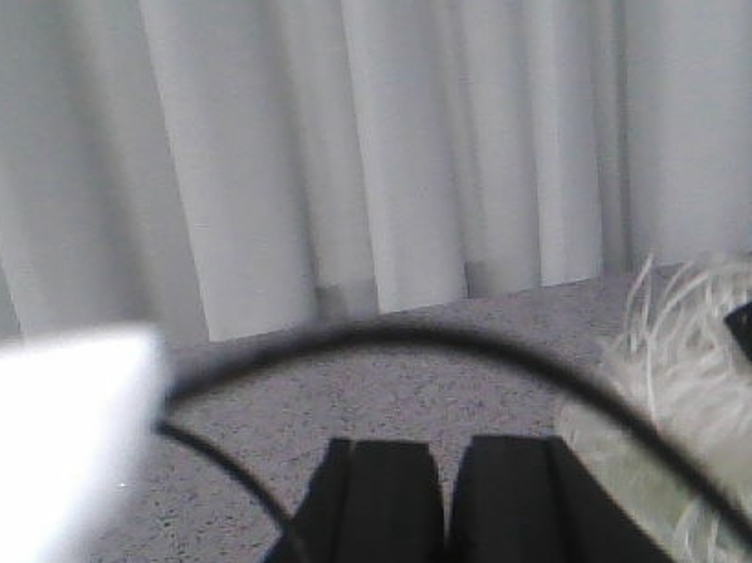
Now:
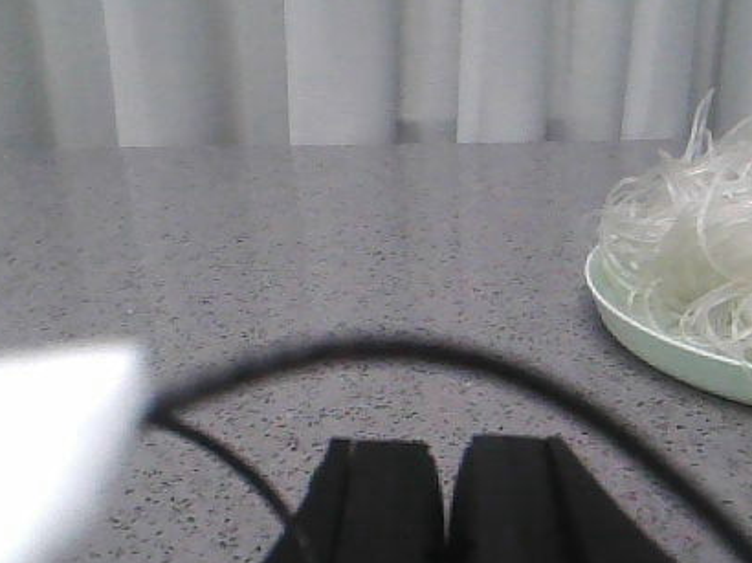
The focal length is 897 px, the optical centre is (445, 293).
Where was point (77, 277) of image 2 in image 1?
out of view
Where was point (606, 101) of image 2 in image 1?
[523, 246]
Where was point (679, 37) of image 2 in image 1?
[586, 183]
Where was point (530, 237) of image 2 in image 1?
hidden
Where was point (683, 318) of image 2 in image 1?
out of view
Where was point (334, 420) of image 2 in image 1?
out of view
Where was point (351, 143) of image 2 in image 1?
[272, 323]
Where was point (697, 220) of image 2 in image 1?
hidden
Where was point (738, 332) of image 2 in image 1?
out of view
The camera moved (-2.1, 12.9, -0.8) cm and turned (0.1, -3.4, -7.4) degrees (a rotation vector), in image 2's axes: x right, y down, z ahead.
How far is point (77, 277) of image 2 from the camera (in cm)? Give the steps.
Match in image 1: out of view, so can't triangulate
Depth by eye ~ 44.8 cm
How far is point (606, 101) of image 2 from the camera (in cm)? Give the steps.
Match in image 1: (523, 246)
Lens distortion: small
With the camera's turn undone = (523, 246) rotated by (-0.1, 3.4, 7.4) degrees = (582, 261)
Disparity in y = 261 - 101 = 160 px
Pixels from centre = 261 - 293 = -32 px
Depth = (focal length * move down - pixels from centre * move ahead) / disparity = (897 * 12.9 - (-32) * (-0.8)) / 160 = (11571.3 - 25.6) / 160 = 11545.7 / 160 = 72.2 cm
